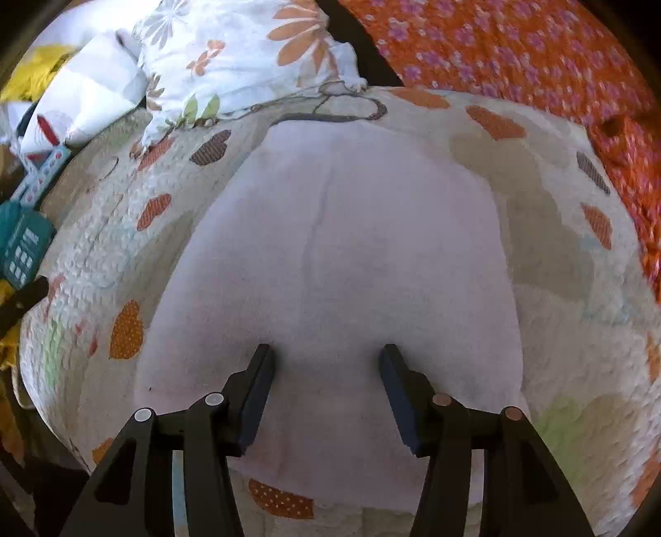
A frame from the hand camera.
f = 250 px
(1) What's the z-distance of the surface at (307,221) from the camera, in cm?
Solution: 14.6 cm.
(2) distance camera the surface at (446,419)
I need it in cm.
Solution: 6.3 cm.
(3) How far off is the surface at (121,373) from whoever took this picture, in cm?
Solution: 15.8 cm.
(4) The surface at (130,346) vs the surface at (500,416): is the first one farther from the camera?
Solution: Yes.
(5) Depth estimate for the surface at (214,164), please. I need it in cm.
Solution: 27.6 cm.
(6) distance camera the surface at (177,94)
I need it in cm.
Solution: 30.4 cm.
